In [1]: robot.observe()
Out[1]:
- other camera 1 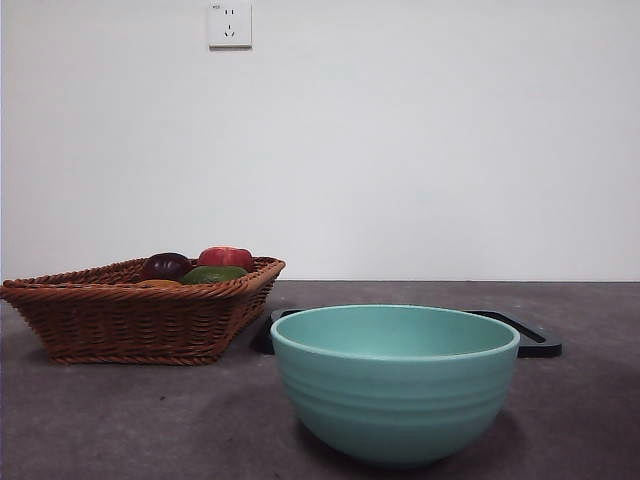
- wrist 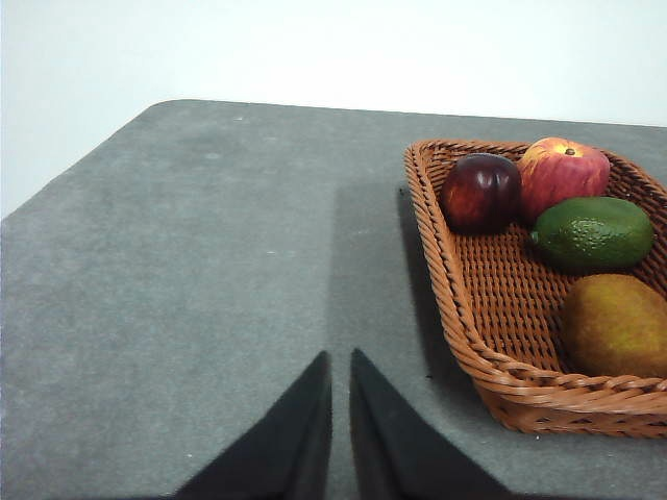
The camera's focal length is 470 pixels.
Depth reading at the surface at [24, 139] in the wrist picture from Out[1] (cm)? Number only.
72.2
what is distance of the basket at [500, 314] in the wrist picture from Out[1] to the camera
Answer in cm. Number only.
31.3
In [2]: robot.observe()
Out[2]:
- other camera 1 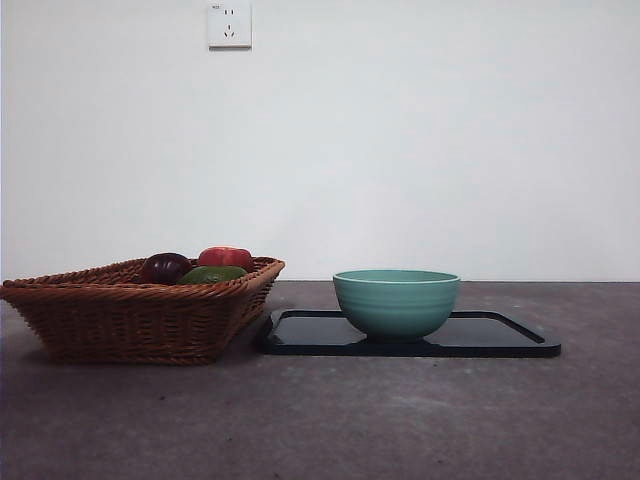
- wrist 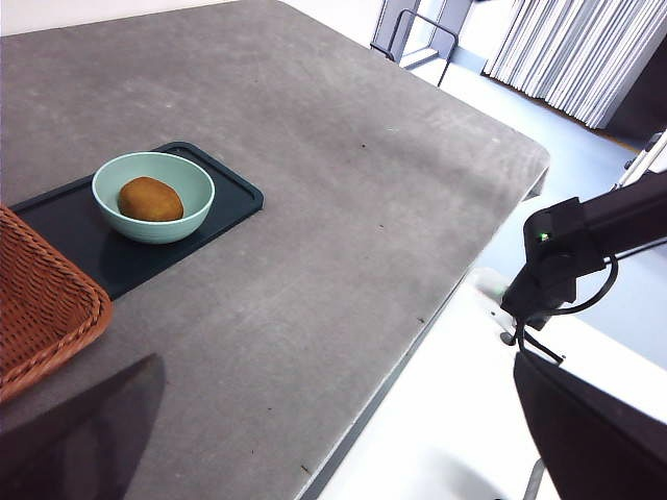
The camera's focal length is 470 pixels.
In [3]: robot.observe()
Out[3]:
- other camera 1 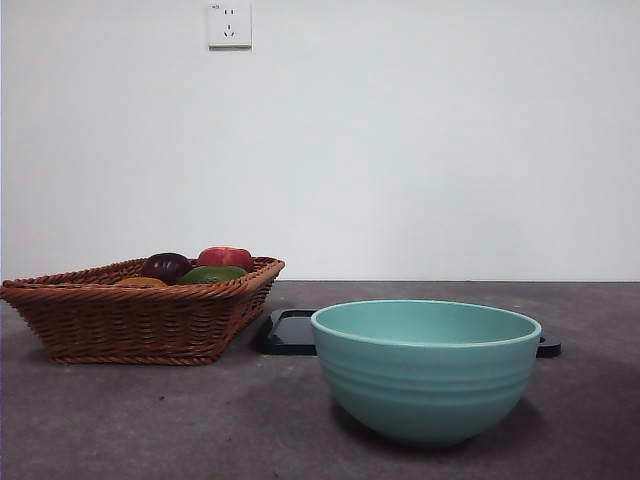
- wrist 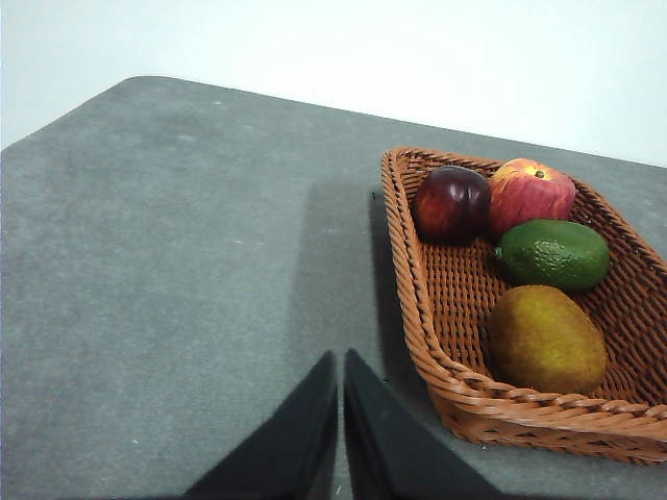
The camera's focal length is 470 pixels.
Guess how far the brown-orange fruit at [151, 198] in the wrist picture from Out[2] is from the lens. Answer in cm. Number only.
51.4
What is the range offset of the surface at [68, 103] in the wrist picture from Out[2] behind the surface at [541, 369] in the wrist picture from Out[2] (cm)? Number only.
56.5
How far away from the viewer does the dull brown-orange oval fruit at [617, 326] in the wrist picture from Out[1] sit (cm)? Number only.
24.2
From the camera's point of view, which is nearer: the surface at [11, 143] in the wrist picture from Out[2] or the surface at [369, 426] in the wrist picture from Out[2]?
surface at [369, 426] in the wrist picture from Out[2]
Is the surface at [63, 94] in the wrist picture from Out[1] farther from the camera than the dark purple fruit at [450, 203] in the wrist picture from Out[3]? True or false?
true
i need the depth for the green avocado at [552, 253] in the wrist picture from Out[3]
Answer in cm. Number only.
33.9
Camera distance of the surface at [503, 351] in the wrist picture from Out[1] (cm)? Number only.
28.7
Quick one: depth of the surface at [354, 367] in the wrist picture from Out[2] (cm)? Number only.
48.4
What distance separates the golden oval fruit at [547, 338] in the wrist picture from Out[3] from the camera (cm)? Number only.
25.8
